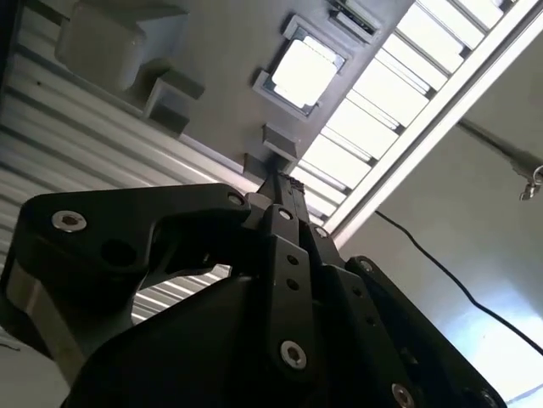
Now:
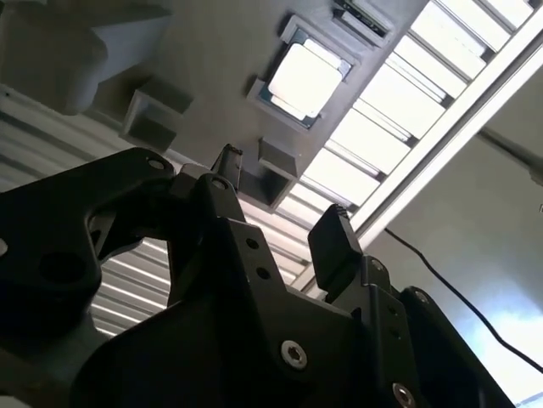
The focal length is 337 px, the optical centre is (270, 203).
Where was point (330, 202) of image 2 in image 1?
[326, 185]
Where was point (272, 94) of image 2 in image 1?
[275, 85]
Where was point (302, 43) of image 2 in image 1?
[302, 40]
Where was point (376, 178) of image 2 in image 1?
[368, 163]
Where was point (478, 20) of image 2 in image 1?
[456, 21]
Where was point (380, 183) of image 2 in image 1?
[371, 167]
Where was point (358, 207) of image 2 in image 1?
[351, 190]
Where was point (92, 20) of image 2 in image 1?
[135, 16]
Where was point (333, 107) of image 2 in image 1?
[329, 97]
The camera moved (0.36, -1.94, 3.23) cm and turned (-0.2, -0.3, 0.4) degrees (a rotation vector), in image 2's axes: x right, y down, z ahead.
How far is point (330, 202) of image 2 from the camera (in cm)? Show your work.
Match in image 1: (326, 185)
Lens distortion: small
Corrected for the turn = (326, 185) rotated by (0.2, 0.3, -0.4) degrees = (328, 183)
Parallax in y = 183 − 202 = -19 px
Pixels from centre = 183 − 203 = -20 px
Depth = (focal length × move down − pixels from centre × move ahead) / parallax = (337 × (-1.94) − (-20) × 3.23) / (-19) = (-653.78 − (-64.6)) / (-19) = -589.18 / (-19) = 31.0 cm
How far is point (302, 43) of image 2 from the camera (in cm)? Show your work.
Match in image 1: (302, 40)
Lens distortion: small
Corrected for the turn = (302, 40) rotated by (0.2, 0.3, -0.4) degrees = (303, 38)
Parallax in y = 38 − 43 = -5 px, too small to triangulate
Estimated depth ≈ 22.7 cm
